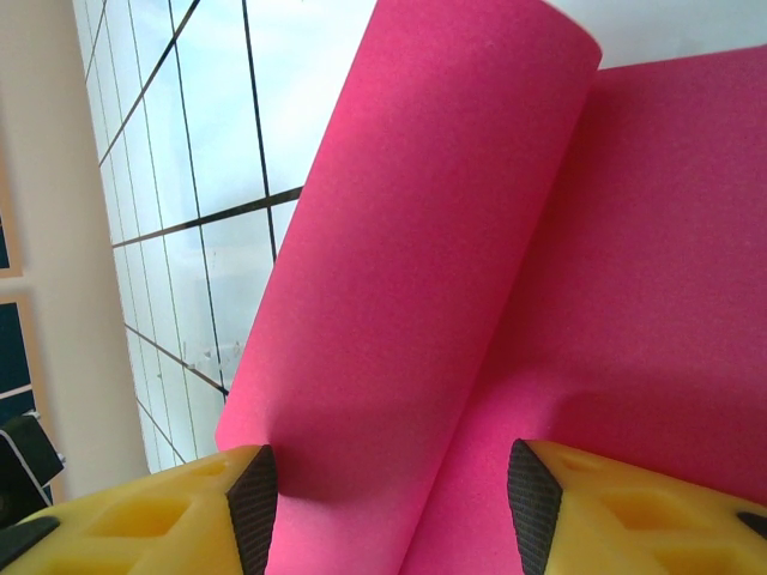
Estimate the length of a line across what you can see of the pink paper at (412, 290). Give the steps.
Real size ≈ 4.2 cm
Endpoints: (285, 241), (497, 324)
Apparent size = √((497 - 285)² + (324 - 241)²) = 228 px
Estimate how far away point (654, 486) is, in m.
0.070
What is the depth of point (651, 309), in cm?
7.2
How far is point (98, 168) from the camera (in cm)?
61.6
